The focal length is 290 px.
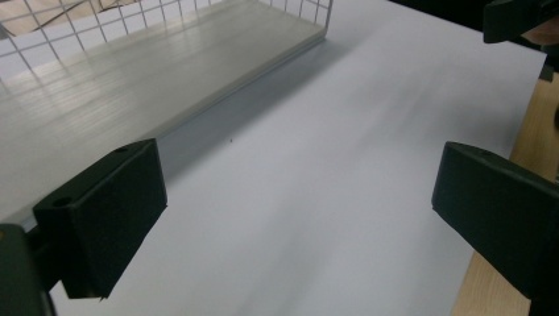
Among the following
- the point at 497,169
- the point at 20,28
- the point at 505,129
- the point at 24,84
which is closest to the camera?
the point at 497,169

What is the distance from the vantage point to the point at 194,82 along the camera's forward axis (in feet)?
0.906

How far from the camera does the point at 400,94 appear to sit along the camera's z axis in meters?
0.320

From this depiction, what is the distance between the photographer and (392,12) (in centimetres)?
46.7

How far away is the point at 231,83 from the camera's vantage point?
279mm

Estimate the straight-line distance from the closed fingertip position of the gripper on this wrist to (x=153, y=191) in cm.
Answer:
5.5

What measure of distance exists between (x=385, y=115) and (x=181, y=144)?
0.201 meters

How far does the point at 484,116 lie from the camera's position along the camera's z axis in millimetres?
306

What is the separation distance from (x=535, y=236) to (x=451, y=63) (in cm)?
38.3

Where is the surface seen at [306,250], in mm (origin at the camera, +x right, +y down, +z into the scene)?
(18, 61, 190)

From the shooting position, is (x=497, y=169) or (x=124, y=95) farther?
(x=124, y=95)

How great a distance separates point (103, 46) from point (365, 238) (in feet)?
1.065

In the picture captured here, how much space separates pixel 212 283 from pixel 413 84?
0.990 ft

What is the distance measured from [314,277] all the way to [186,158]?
134 millimetres

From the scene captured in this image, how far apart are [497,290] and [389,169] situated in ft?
0.355

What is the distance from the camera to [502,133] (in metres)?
0.289

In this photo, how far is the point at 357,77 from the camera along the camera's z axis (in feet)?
1.099

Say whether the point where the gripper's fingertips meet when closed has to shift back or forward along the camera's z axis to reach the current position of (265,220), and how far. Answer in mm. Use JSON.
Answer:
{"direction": "forward", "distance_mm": 90}

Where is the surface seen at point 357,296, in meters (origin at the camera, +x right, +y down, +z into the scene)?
(0.047, 0.084, 0.173)

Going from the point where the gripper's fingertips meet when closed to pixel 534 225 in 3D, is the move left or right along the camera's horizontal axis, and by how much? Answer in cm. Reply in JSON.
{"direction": "right", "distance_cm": 4.6}

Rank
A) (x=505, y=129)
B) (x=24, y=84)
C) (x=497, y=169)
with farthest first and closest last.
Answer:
(x=505, y=129), (x=24, y=84), (x=497, y=169)

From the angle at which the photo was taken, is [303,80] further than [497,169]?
Yes

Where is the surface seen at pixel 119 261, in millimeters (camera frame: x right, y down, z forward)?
(-38, 25, 68)

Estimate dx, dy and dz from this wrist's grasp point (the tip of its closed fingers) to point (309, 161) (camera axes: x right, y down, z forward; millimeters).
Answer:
(15, 1, 131)

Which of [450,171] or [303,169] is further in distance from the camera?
[303,169]

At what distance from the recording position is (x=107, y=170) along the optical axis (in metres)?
0.069

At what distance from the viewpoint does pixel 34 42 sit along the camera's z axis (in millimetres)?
328
